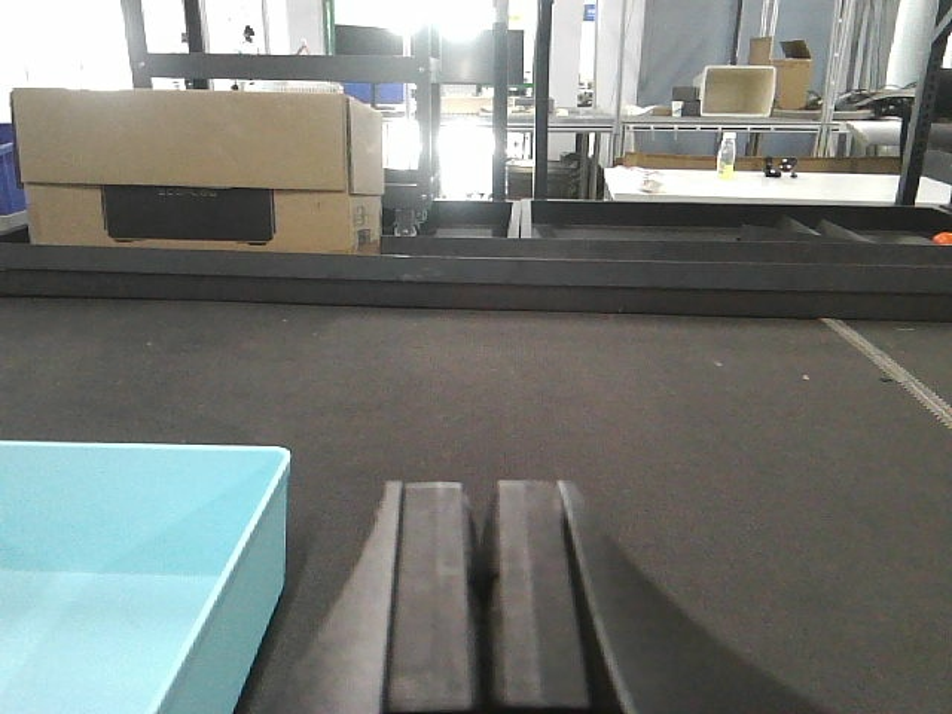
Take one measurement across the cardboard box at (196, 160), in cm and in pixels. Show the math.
Real size ≈ 21.1 cm
Opposite edges: (195, 248), (198, 91)
Size in pixels = sqrt((198 - 195)^2 + (248 - 91)^2) = 157 px
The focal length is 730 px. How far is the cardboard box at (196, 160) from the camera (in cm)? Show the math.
Depth = focal length * real size / size in pixels = 730 * 21.1 / 157 = 98.1 cm
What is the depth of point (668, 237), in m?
1.67
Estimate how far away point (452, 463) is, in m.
0.65
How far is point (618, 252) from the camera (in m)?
1.20
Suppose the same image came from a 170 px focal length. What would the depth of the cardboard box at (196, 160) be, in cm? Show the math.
Depth = focal length * real size / size in pixels = 170 * 21.1 / 157 = 22.8 cm
